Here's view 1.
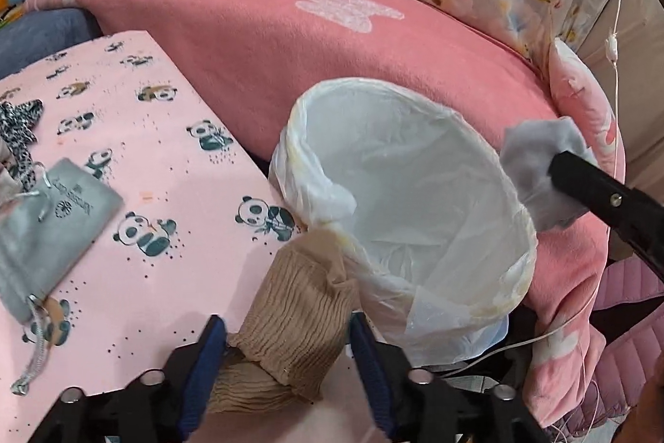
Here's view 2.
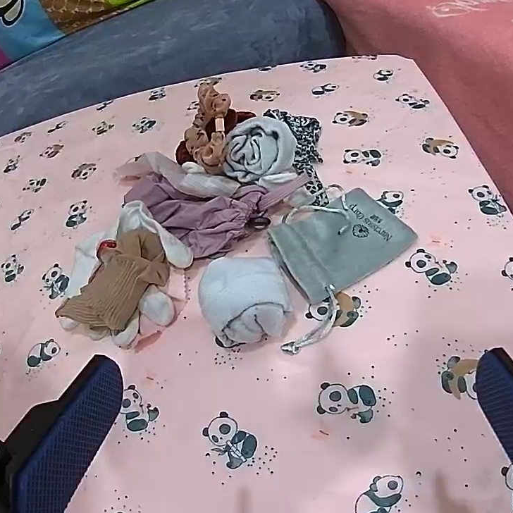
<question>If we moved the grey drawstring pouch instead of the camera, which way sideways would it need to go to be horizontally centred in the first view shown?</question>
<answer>right</answer>
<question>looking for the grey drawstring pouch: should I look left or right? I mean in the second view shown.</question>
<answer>right</answer>
